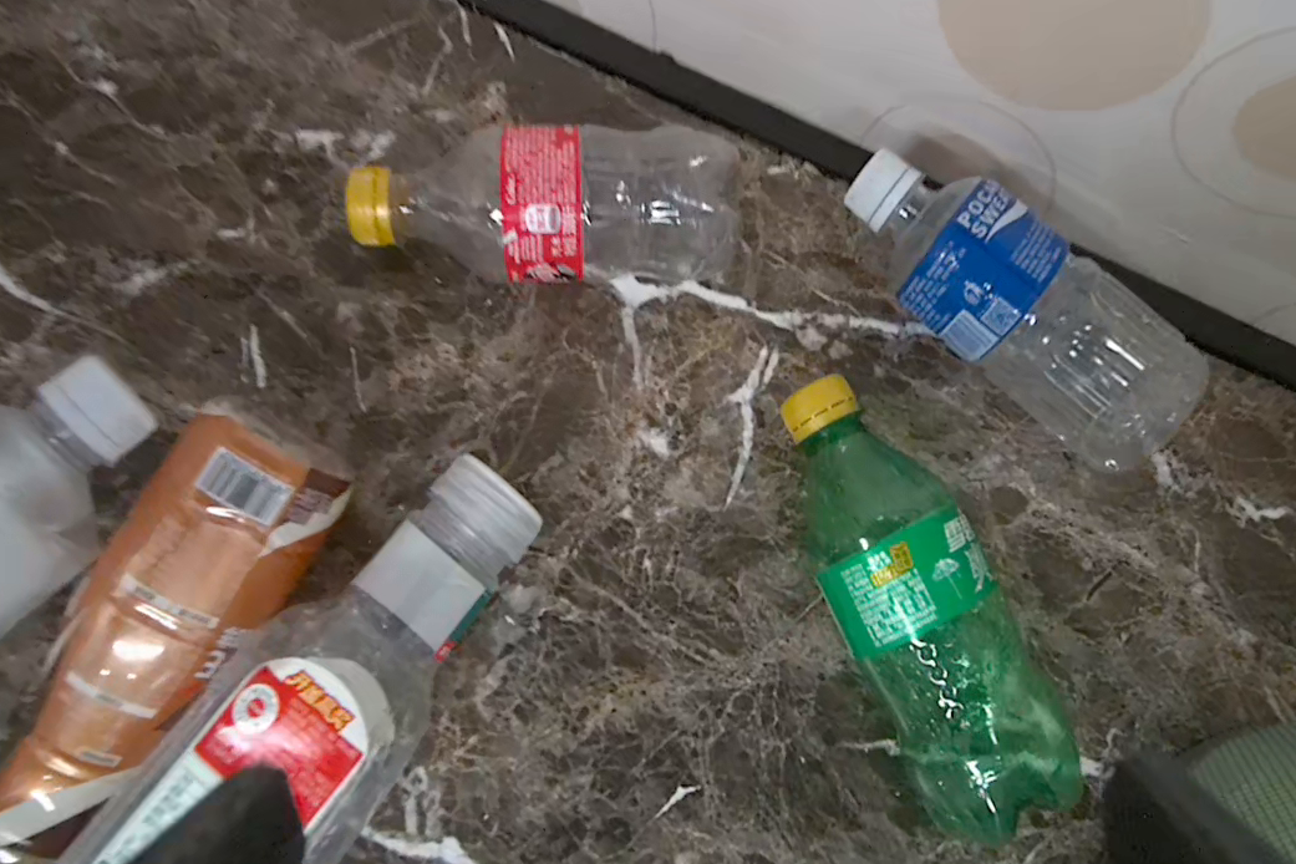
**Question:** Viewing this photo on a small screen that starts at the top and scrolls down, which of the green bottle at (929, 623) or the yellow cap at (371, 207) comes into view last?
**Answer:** The green bottle

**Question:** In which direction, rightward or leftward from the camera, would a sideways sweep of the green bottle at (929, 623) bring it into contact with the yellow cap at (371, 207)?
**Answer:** Leftward

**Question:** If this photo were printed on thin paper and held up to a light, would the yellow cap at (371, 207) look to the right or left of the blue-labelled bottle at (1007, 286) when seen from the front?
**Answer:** Left

